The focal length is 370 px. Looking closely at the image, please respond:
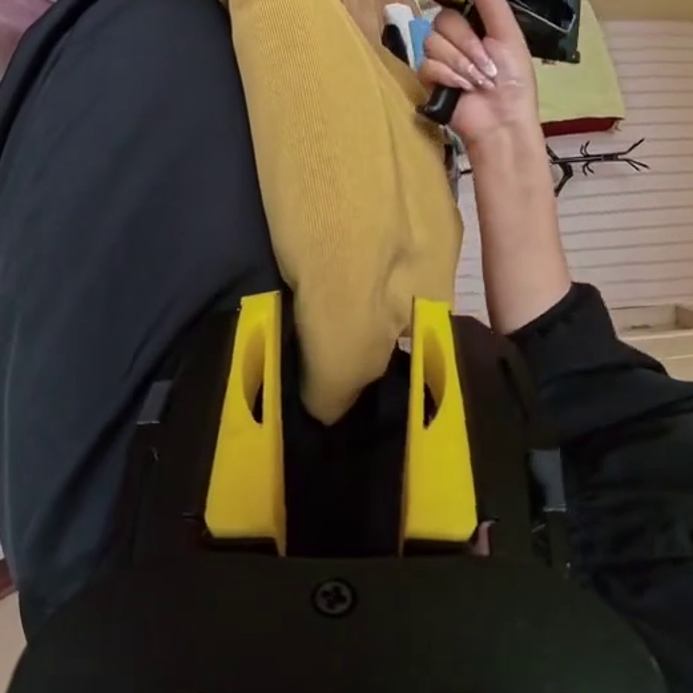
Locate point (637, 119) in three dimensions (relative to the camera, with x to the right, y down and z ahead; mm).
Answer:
(2285, -1705, 2039)

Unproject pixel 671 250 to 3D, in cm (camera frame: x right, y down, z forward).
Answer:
(254.9, -67.9, 222.3)

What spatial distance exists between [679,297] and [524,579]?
3472 mm

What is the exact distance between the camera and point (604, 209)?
2.346 meters

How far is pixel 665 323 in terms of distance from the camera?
7.340 feet

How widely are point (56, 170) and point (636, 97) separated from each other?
3553 millimetres

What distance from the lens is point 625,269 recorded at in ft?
7.890

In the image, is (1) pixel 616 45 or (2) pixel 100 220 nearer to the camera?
(2) pixel 100 220

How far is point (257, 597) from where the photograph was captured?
0.164ft

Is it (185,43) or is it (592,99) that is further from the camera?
(592,99)

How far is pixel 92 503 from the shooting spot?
131 mm

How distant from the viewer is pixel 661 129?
6.507 feet

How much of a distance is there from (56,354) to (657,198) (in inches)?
134.90

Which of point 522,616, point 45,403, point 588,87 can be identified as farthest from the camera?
point 588,87

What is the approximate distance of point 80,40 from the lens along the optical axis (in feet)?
0.460

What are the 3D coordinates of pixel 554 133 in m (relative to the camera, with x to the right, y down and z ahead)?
(1.550, -1.544, 2.249)

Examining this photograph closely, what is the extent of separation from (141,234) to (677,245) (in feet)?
11.321

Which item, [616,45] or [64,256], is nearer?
[64,256]

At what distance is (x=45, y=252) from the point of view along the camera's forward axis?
0.426 ft

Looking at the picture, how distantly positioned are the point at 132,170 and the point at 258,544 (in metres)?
0.166

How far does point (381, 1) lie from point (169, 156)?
1065 millimetres

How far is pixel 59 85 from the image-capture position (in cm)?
13.8

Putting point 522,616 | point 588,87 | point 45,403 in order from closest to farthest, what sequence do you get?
point 522,616 < point 45,403 < point 588,87
